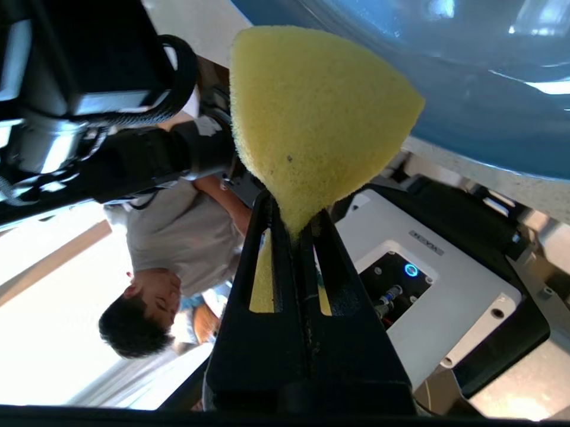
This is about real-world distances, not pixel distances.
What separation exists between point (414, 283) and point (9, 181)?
368mm

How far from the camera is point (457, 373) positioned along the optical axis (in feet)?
1.545

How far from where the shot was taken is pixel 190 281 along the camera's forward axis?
4.343 ft

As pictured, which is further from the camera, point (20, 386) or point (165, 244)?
point (20, 386)

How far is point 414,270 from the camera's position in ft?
1.326

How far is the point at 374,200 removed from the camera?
1.477ft

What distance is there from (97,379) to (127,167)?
3.164 metres

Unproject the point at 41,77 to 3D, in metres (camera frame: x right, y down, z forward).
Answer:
(-0.111, -0.062, 0.164)

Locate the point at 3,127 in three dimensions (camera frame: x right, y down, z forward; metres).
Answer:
(-0.158, -0.048, 0.199)

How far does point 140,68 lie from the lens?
0.168 meters

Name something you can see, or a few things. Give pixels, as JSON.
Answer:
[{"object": "sponge", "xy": [309, 106]}]

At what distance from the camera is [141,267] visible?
4.017 ft

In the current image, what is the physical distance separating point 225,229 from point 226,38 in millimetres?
905

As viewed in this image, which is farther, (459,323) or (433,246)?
(433,246)

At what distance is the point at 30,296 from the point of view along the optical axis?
304.0 centimetres

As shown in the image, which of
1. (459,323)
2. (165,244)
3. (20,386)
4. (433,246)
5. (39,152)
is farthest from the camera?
(20,386)

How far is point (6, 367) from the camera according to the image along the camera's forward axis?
2.784 metres

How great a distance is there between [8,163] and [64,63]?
0.396ft
